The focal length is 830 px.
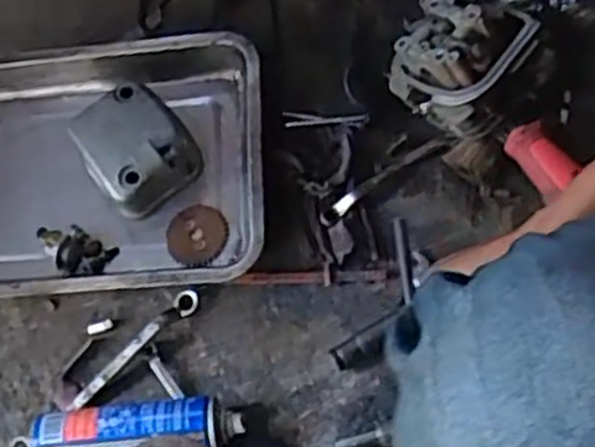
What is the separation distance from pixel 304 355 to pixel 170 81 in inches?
12.59

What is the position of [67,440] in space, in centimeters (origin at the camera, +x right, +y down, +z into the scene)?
(-19.5, 18.3, 70.2)

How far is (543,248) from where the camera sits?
299mm

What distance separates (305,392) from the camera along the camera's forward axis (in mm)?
751

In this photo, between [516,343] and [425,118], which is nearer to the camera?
[516,343]

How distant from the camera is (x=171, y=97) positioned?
0.873m

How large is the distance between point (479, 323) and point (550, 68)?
539mm

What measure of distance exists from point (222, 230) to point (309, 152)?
0.375ft

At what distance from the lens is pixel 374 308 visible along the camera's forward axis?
2.490ft

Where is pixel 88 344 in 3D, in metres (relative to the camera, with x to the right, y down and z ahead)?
(-0.201, 0.116, 0.796)

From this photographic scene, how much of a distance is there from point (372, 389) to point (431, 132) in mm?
261

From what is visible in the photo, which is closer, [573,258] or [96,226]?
[573,258]

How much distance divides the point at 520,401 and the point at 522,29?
0.553 meters

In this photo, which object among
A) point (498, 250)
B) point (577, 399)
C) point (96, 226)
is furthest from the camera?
point (96, 226)

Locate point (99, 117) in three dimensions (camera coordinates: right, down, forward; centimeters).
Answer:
(-19.8, -10.6, 82.9)

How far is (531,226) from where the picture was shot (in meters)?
0.569

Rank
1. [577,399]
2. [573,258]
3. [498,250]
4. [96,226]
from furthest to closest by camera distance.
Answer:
[96,226] > [498,250] > [573,258] > [577,399]

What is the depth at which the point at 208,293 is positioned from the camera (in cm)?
79.3

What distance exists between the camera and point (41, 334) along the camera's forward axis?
807mm

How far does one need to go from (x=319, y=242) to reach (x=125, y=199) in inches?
7.51

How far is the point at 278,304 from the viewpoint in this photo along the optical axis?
783 millimetres

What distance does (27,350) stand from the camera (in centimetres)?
80.3

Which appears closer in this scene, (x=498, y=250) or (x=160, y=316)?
(x=498, y=250)
